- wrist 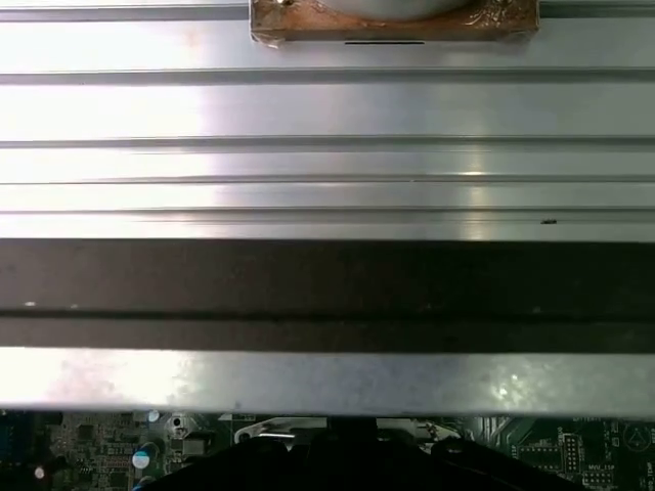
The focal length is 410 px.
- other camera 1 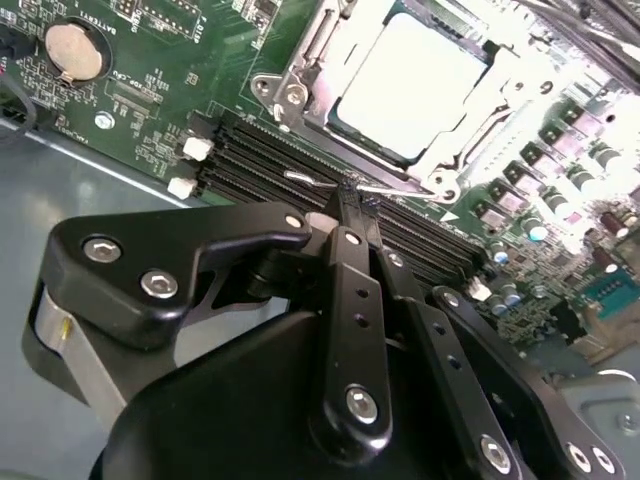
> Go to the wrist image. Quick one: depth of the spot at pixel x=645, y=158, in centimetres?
22.5
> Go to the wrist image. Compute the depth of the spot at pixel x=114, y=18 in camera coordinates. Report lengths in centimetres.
23.0
